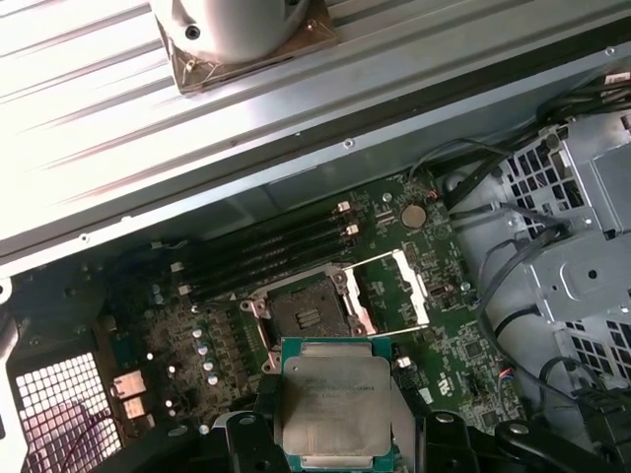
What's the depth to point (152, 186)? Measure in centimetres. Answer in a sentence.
It's 19.1 centimetres away.
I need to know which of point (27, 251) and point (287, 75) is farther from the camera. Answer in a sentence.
My answer is point (287, 75).
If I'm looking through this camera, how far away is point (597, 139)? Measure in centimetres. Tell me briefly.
Approximately 25.8 centimetres.
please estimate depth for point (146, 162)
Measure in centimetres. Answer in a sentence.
It's about 36.8 centimetres away.
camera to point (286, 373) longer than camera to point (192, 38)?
no
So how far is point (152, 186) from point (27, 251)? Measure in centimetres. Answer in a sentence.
The distance is about 7.0 centimetres.
